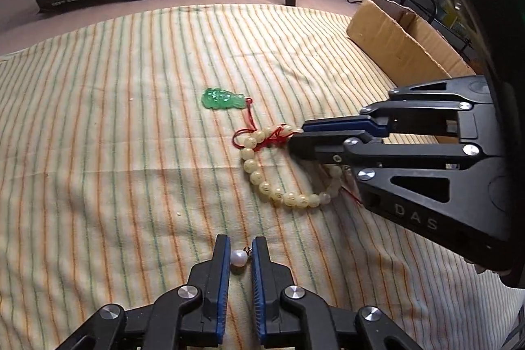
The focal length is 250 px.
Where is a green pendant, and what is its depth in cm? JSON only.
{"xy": [214, 98], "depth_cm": 16.6}
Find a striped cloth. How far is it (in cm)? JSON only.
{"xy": [76, 175], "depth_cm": 12.2}
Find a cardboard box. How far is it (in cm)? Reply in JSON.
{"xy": [401, 43], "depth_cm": 19.0}
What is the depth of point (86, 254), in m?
0.11
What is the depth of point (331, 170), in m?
0.15
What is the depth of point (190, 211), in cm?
12.9
